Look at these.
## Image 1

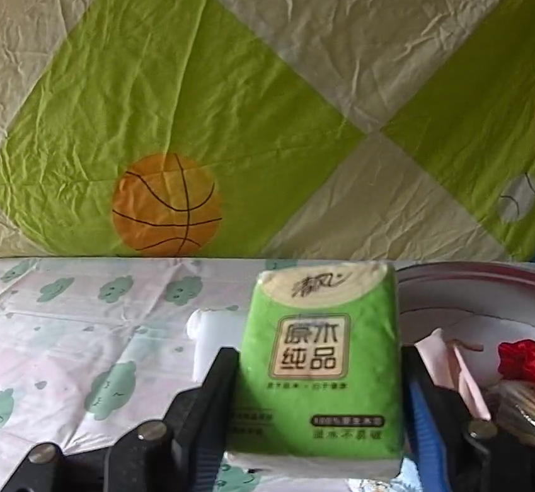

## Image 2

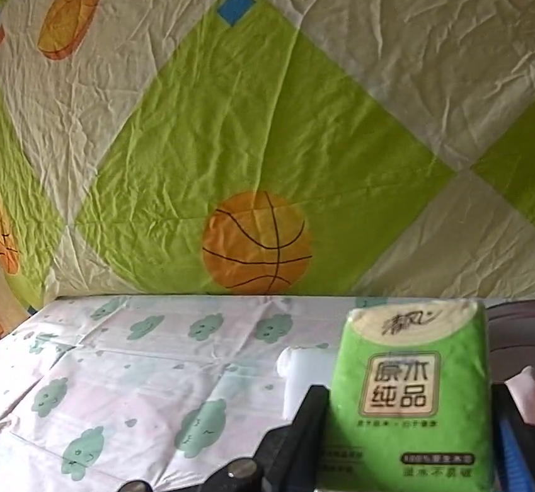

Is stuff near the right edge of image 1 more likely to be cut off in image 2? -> yes
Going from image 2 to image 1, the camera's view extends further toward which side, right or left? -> right
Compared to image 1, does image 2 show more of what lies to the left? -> yes
